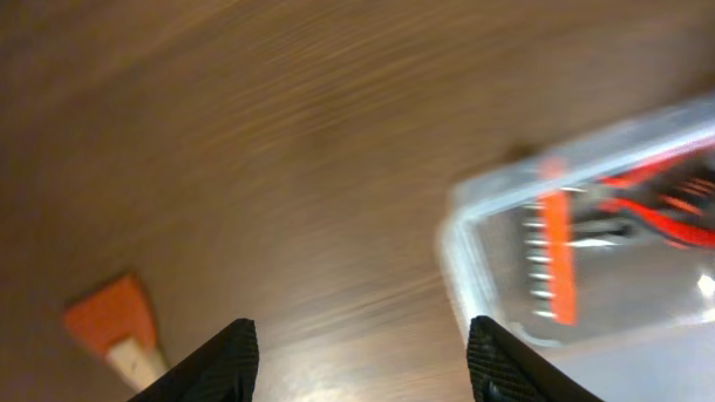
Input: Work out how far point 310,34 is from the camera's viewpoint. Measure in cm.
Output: approx. 26.6cm
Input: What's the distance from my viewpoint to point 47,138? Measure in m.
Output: approx. 0.326m
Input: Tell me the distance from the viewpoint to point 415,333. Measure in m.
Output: approx. 0.318m
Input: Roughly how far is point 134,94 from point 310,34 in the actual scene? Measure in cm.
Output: approx. 15.0cm
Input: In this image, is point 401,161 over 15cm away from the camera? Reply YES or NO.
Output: YES
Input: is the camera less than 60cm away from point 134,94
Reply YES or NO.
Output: YES
